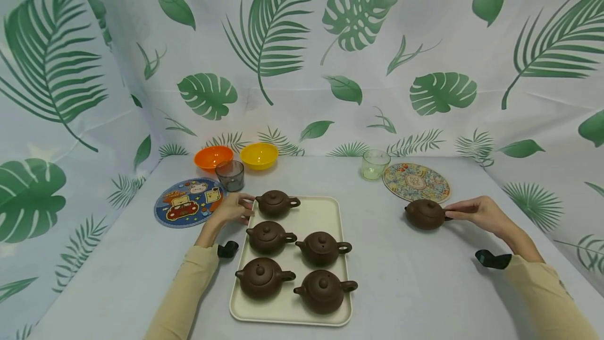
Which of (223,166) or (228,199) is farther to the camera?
(223,166)

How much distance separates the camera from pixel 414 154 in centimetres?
73.2

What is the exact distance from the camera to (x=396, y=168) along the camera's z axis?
2.257 feet

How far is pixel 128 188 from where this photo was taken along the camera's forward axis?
591 mm

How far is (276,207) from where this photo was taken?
1.772 feet

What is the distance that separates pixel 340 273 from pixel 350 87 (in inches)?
18.04

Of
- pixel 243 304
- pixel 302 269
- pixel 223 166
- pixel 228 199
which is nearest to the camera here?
pixel 243 304

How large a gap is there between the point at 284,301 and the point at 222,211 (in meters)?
0.219

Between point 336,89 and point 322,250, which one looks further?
point 336,89

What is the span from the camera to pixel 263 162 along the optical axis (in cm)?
69.7

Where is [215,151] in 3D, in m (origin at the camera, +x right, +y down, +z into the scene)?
(-0.234, -0.065, 0.692)

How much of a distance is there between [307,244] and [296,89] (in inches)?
15.61

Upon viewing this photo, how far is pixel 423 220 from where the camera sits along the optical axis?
508mm

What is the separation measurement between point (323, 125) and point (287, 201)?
0.268 meters

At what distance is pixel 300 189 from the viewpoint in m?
0.628

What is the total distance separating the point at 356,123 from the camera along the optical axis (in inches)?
25.08

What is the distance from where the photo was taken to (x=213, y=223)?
445 mm

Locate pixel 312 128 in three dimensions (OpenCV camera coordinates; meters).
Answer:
(0.057, -0.133, 0.658)

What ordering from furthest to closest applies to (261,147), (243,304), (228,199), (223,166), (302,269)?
(261,147), (223,166), (228,199), (302,269), (243,304)

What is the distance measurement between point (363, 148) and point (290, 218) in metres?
0.346

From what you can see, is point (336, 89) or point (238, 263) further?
point (336, 89)

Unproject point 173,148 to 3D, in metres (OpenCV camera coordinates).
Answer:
(-0.390, -0.079, 0.743)

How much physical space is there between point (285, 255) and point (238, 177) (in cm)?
24.4
